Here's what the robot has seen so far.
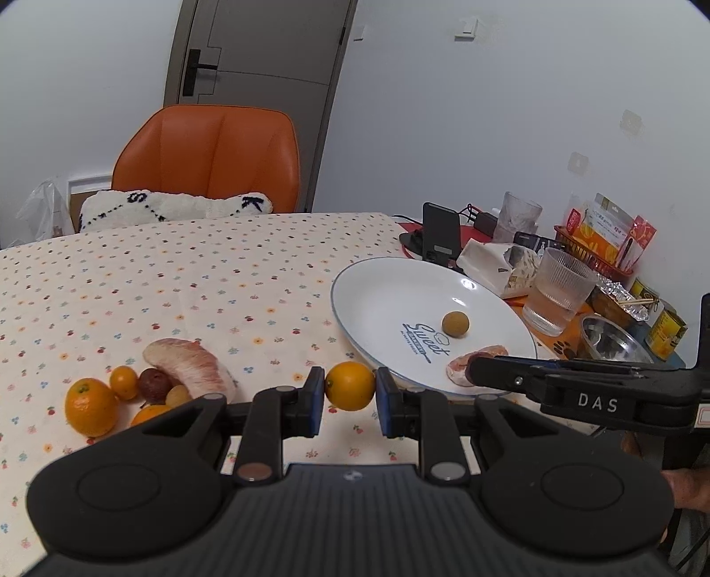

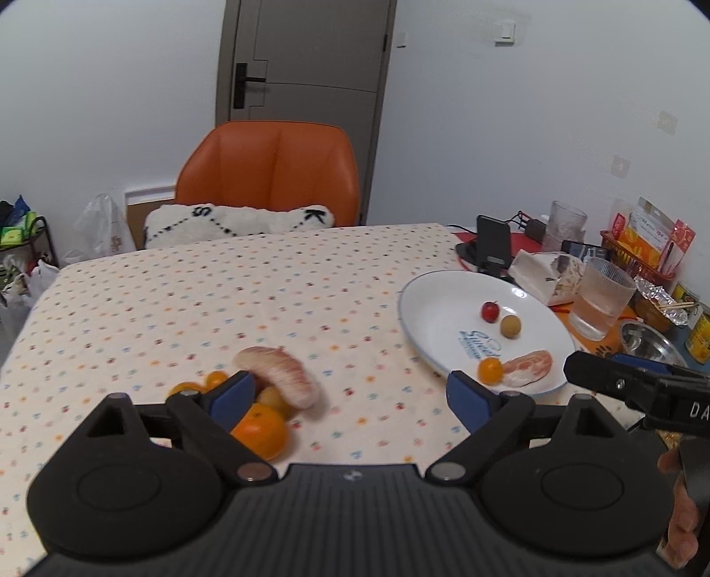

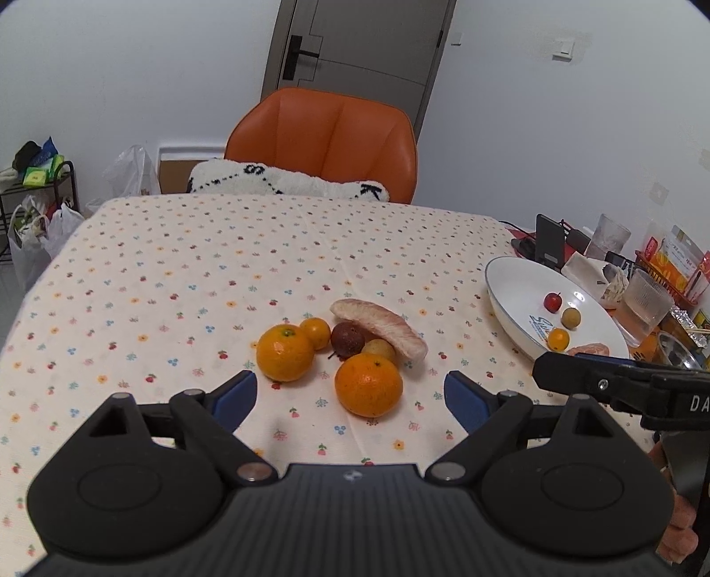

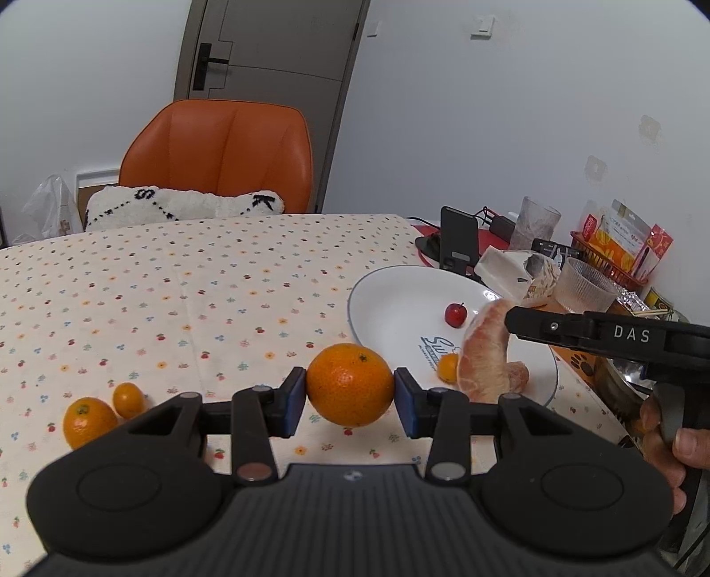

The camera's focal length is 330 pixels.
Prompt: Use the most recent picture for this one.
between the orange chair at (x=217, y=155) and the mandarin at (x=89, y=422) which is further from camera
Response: orange chair

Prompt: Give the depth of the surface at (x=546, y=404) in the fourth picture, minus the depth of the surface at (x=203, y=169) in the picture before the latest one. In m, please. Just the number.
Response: -0.459

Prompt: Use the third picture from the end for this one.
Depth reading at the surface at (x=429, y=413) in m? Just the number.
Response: 0.264

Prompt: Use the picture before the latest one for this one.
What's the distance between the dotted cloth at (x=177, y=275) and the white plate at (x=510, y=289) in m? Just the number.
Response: 0.362

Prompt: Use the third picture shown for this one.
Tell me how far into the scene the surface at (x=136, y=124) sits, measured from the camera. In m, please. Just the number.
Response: 1.177

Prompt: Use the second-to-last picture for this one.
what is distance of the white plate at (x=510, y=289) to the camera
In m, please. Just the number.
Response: 0.364

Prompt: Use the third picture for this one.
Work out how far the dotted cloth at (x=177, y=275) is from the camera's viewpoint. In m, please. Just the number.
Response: 0.278

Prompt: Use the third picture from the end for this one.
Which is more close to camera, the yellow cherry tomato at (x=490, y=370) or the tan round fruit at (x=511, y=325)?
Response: yellow cherry tomato

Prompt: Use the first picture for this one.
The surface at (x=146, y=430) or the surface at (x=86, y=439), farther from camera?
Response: surface at (x=86, y=439)

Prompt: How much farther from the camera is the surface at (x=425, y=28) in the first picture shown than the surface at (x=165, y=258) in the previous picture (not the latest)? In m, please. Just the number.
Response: 0.666

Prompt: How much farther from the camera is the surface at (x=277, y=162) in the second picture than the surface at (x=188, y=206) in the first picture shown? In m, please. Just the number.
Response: 0.151

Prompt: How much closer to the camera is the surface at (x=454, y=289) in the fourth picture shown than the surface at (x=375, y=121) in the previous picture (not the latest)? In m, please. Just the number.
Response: 0.374

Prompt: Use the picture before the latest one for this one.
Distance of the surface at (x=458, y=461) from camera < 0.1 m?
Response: Yes

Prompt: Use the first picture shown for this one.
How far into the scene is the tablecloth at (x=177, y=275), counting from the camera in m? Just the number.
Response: 0.321

